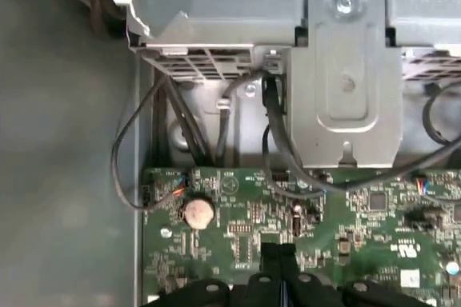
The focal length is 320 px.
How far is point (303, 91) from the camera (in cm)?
13.8
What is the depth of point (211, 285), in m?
0.106
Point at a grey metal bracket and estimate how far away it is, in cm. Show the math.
Location: (344, 97)
Opposite edges: (287, 71), (400, 71)
Apparent span = 400 - 287 = 113 px
True span ~ 4.9 cm
Distance = focal length * true span / apparent span = 320 * 4.9 / 113 = 13.9 cm
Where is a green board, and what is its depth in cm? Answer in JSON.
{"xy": [362, 234], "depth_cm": 21.7}
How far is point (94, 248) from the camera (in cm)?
16.1
